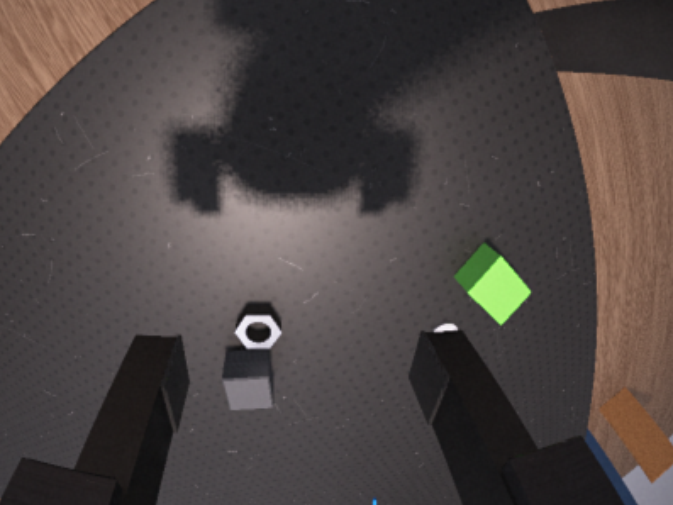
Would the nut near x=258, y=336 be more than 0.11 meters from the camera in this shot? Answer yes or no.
yes
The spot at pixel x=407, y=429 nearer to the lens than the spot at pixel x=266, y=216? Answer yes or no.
no
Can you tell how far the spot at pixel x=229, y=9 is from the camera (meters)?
0.158 meters
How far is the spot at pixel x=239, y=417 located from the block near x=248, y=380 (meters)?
0.081 meters
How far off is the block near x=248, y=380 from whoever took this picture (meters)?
0.218 meters
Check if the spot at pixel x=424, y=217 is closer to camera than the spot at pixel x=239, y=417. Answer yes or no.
yes
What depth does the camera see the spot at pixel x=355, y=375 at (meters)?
0.270 meters
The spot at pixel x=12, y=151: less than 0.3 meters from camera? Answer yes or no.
yes
